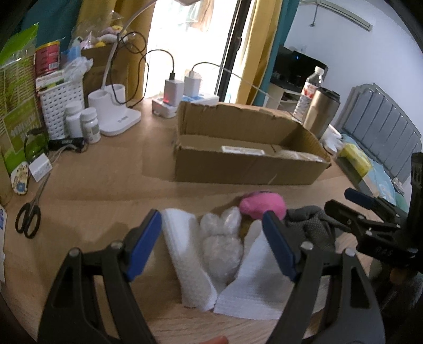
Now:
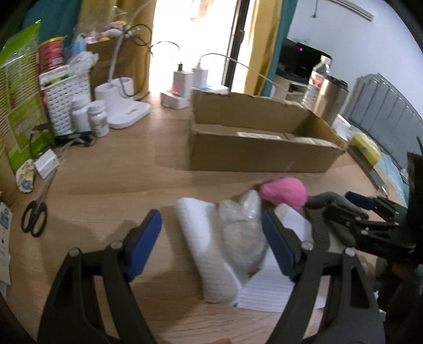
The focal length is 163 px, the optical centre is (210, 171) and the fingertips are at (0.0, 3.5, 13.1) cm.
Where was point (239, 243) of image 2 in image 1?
[217, 255]
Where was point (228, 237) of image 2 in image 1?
[208, 249]
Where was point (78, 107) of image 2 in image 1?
[72, 113]
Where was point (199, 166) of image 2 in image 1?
[184, 178]
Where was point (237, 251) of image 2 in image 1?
[215, 262]
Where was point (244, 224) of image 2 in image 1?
[223, 238]
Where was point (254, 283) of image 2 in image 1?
[230, 291]
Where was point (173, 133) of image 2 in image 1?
[161, 142]
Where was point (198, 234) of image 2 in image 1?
[179, 244]
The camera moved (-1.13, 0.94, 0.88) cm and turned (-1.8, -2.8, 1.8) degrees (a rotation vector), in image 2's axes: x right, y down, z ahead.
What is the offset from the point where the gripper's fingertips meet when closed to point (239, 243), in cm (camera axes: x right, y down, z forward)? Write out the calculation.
In image 1: (217, 255)
Lens distortion: too large to triangulate
Depth by eye ≈ 11.7 cm
Right of the camera ≈ 2.3 cm
Down from the camera ≈ 5.7 cm
From the fingertips = (right, down, depth) − fingertips = (2.3, 5.7, 11.7) − (0.0, 3.5, 13.1) = (2.3, 2.2, -1.4) cm
Between the fingers? maybe
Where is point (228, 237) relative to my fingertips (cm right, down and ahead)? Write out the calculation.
In image 1: (208, 249)
Lens distortion: too large to triangulate
Depth by eye ≈ 12.2 cm
Right of the camera ≈ 1.5 cm
Down from the camera ≈ 5.3 cm
From the fingertips = (right, down, depth) − fingertips = (1.5, 5.3, 12.2) − (0.0, 3.5, 13.1) = (1.5, 1.8, -0.9) cm
Between the fingers? maybe
